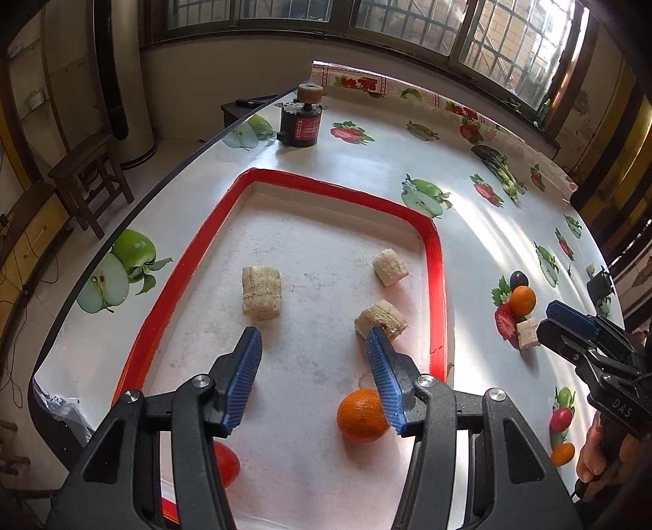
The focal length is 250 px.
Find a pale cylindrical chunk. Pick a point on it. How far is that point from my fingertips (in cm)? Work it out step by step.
Where the fingertips would meet: at (312, 333), depth ≈ 13.1 cm
Pale cylindrical chunk: at (261, 282), depth ≈ 17.2 cm
Ahead = object depth - fingertip depth = 17.2 - 13.1 = 4.1 cm
Right of the fingertips ≈ -3.6 cm
Down from the fingertips ≈ -2.5 cm
Total distance = sqrt(ahead^2 + right^2 + down^2) = sqrt(4.1^2 + (-3.6)^2 + (-2.5)^2) = 6.0 cm
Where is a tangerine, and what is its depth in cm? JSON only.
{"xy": [361, 416], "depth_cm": 12.6}
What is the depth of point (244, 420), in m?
0.140
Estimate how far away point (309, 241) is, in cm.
23.4
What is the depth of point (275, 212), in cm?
25.0
